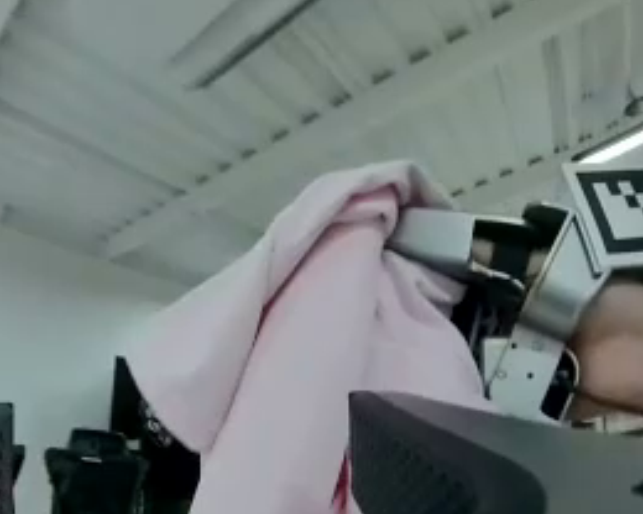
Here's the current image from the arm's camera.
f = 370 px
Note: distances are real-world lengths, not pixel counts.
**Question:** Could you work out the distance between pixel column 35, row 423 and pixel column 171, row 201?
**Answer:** about 2.32 m

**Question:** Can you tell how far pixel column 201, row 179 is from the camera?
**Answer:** about 2.73 m

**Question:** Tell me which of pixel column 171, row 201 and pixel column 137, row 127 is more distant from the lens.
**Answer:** pixel column 171, row 201

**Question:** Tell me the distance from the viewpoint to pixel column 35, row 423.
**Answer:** about 2.43 m

